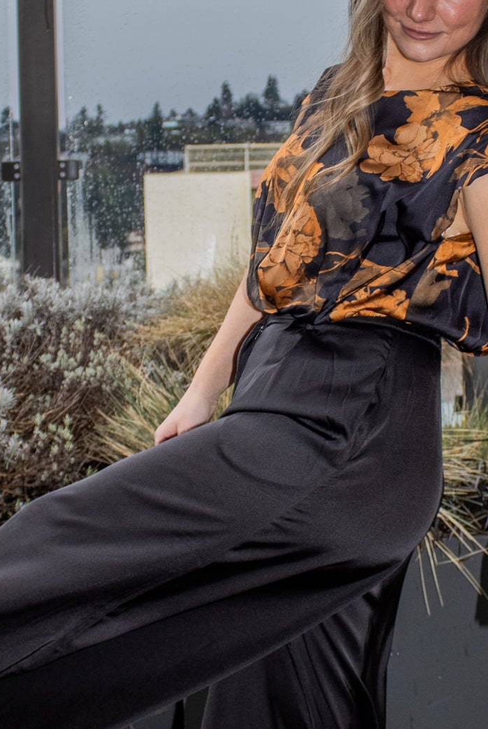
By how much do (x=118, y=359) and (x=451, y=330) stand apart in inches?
93.2

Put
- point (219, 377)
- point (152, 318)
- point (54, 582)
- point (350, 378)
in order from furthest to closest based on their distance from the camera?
point (152, 318), point (219, 377), point (350, 378), point (54, 582)

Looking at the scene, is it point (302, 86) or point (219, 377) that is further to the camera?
point (302, 86)

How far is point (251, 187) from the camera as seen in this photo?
5.95 metres

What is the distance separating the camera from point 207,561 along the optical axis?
1.45 meters

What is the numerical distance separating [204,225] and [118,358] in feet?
6.76

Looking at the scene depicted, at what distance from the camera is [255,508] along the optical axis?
1481 mm

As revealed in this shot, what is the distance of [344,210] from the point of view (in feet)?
5.65

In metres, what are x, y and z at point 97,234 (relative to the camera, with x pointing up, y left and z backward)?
(0.68, 0.77, -5.83)

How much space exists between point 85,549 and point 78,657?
0.48ft

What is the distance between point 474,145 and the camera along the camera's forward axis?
1.70m

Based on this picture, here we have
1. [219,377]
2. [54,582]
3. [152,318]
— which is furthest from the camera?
[152,318]

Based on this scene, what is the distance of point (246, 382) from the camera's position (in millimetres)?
1714

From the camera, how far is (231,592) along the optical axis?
1.48 meters

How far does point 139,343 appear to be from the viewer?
4725 millimetres

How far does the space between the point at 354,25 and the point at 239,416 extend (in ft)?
2.33

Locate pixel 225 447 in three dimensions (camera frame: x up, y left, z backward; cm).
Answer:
(-12, 3, -153)

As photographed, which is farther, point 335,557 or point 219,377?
point 219,377

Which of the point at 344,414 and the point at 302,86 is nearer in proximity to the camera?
the point at 344,414

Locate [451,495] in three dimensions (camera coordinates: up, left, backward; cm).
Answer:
(-35, -54, -292)

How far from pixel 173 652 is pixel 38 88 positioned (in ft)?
15.5

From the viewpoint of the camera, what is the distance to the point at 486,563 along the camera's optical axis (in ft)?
9.01

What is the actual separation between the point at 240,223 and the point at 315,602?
4462 millimetres
